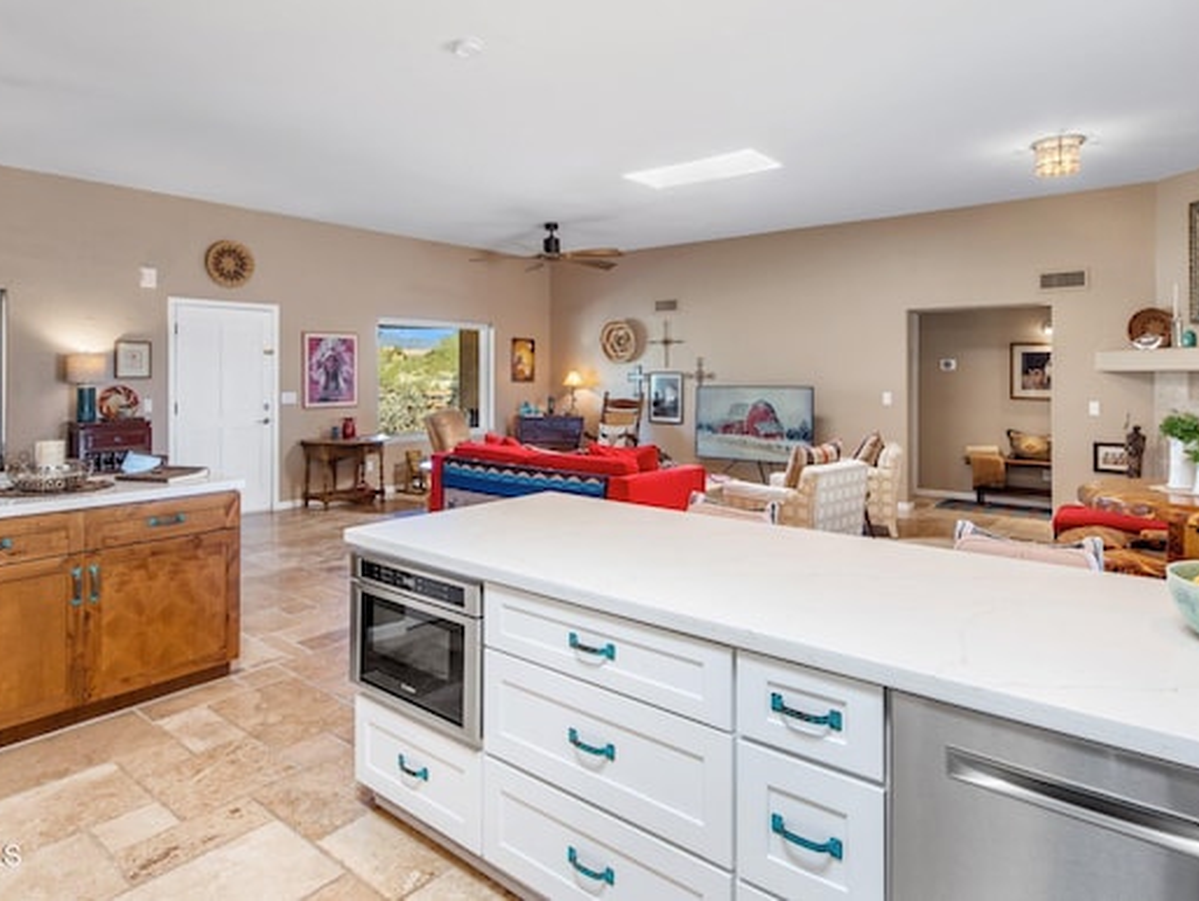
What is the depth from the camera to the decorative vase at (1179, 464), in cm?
360.2
